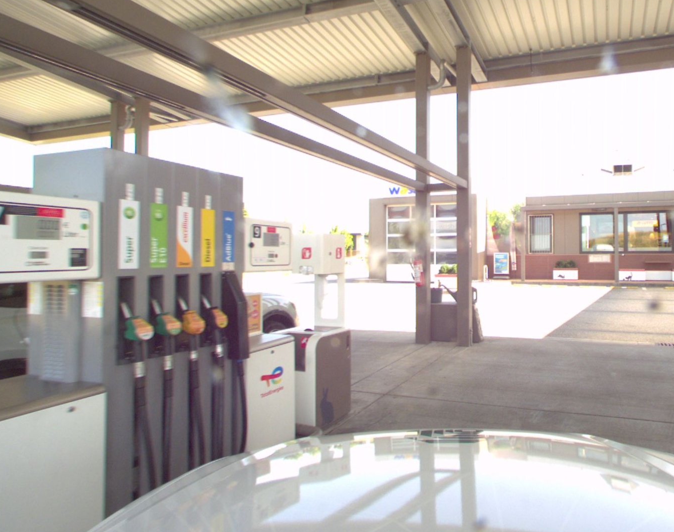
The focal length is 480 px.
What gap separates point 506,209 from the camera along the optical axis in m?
20.8

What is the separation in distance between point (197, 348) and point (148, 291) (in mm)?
437

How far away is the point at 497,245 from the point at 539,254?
6.38ft

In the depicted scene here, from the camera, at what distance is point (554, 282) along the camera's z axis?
1818 centimetres

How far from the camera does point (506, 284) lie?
1812 cm

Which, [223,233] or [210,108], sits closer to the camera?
[223,233]

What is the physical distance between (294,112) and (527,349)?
496cm

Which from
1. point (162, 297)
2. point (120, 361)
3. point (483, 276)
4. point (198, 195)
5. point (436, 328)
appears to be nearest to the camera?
point (120, 361)

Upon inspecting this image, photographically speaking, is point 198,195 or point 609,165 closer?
point 198,195

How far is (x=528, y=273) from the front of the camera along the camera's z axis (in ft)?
66.7

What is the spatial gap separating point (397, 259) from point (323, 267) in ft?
68.3

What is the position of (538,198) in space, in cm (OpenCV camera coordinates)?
(890, -296, 2009)

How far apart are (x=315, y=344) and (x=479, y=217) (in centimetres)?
1721

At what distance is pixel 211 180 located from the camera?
3117 millimetres

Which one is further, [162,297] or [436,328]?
[436,328]

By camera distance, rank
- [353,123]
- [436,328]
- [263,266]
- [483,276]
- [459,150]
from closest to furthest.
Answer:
[263,266]
[353,123]
[459,150]
[436,328]
[483,276]

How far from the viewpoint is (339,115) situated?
4.04 meters

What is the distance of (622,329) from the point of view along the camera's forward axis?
8.15 metres

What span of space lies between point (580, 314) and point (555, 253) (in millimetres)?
10464

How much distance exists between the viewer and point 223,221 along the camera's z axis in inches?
126

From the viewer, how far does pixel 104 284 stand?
2.62 m

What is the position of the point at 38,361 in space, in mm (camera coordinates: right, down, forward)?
(-1463, 468, 2841)

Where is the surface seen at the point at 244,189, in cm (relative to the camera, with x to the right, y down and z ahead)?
(-58, -50, 334)
